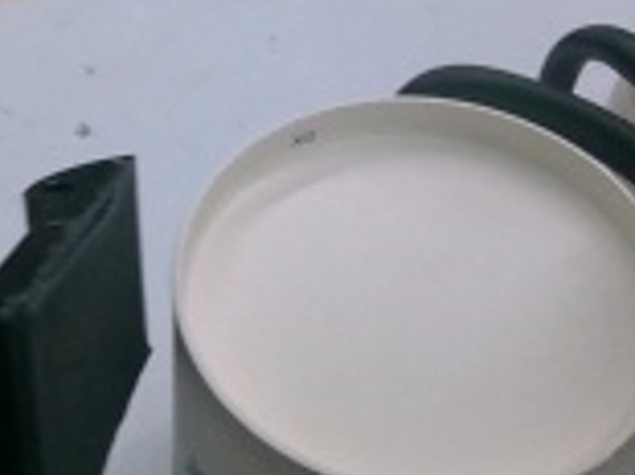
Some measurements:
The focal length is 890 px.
Input: Estimate depth: the surface at (456, 18).
Output: About 35.9 centimetres.
Input: The surface at (608, 55) is how far from the camera?
Output: About 13.5 centimetres.
Input: what is distance of the surface at (366, 26) to the camera
Output: About 35.4 centimetres.
Input: How far is the surface at (206, 169) from where the picture was taken?
Output: About 29.8 centimetres.
